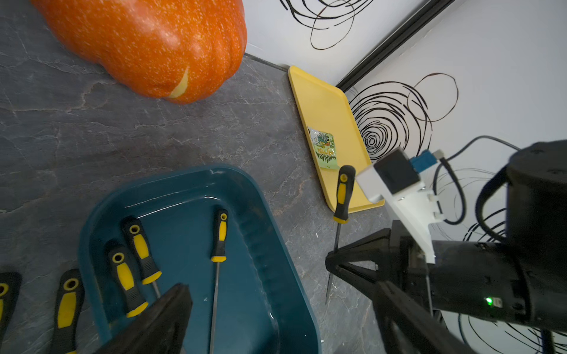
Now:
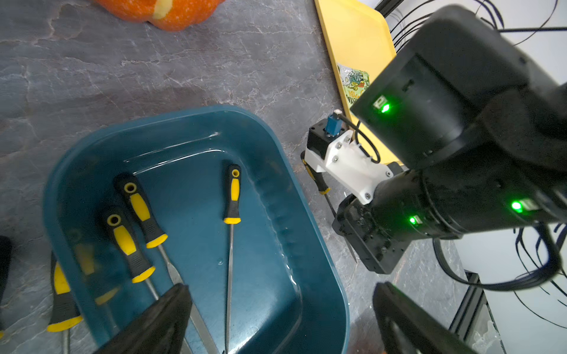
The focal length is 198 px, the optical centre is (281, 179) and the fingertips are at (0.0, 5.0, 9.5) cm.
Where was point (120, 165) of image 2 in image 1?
[128, 209]
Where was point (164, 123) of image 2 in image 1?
[171, 178]
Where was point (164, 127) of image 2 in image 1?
[171, 180]
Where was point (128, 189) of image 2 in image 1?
[132, 230]
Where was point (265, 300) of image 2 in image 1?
[245, 336]
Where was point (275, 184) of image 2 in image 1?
[257, 226]
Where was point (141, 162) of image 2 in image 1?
[145, 206]
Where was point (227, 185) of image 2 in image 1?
[216, 227]
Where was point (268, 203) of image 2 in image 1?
[250, 243]
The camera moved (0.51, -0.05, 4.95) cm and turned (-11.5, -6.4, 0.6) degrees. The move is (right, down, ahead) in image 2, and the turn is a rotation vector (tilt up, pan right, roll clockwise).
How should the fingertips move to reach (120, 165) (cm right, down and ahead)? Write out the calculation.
Match in image 1: (128, 209)
Lens distortion: small
With the camera's turn undone = (128, 209) rotated by (11.5, 6.4, -0.6) degrees = (162, 170)
Parallax in x = 162 − 120 = 42 px
Pixels from centre = 162 − 281 = -119 px
Depth = (focal length × move right − pixels from centre × move ahead) / parallax = (198 × 0.51 − (-119) × 4.95) / 42 = (100.98 − (-589.05)) / 42 = 690.03 / 42 = 16.4 cm
Right of the camera = (x − centre x) × depth / focal length = (120 − 281) × 16.4 / 198 = -13.3 cm
Down from the camera = (y − centre y) × depth / focal length = (165 − 179) × 16.4 / 198 = -1.2 cm
From the fingertips = (right, down, depth) − fingertips = (-13.3, -1.2, 16.4) − (0.0, 5.0, 9.5) = (-13.3, -6.2, 6.9) cm
Between the fingers? no
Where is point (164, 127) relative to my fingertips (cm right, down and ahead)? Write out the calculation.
Match in image 1: (171, 180)
Lens distortion: small
With the camera's turn undone = (171, 180) rotated by (11.5, 6.4, -0.6) degrees = (197, 142)
Parallax in x = 197 − 164 = 33 px
Pixels from centre = 197 − 281 = -84 px
Depth = (focal length × move right − pixels from centre × move ahead) / parallax = (198 × 0.51 − (-84) × 4.95) / 33 = (100.98 − (-415.8)) / 33 = 516.78 / 33 = 15.7 cm
Right of the camera ≈ -9.3 cm
Down from the camera ≈ -3.8 cm
From the fingertips = (right, down, depth) − fingertips = (-9.3, -3.8, 15.7) − (0.0, 5.0, 9.5) = (-9.3, -8.8, 6.2) cm
Between the fingers? no
